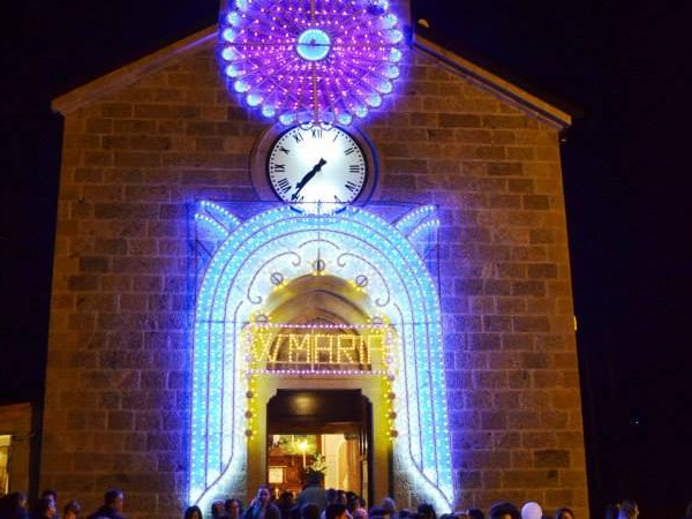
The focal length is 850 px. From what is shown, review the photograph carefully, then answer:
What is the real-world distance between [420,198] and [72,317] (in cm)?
476

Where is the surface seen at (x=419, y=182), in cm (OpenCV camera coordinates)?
(99, -104, 1158)

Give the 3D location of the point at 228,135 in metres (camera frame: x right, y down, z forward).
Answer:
(-1.57, -1.67, 11.46)

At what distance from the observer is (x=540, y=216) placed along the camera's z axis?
1168 centimetres

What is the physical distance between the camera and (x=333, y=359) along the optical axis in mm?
11406

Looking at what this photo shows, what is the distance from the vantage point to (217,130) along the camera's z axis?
37.6 ft

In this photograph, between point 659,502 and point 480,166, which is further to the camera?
point 659,502

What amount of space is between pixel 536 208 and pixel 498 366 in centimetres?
228

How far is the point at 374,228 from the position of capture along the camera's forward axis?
35.6ft

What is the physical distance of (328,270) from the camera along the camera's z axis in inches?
438

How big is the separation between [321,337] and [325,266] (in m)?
1.00

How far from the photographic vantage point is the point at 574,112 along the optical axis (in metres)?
12.0

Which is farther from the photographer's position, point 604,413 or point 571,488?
point 604,413

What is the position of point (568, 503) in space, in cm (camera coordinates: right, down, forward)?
(278, 305, 1070)

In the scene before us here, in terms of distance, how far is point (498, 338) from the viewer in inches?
439

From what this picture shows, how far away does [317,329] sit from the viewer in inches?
454

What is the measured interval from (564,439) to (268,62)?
6.38m

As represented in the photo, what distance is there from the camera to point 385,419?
439 inches

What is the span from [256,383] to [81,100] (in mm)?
4419

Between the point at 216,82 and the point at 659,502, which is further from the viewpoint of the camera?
the point at 659,502

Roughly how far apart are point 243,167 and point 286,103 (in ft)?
3.64
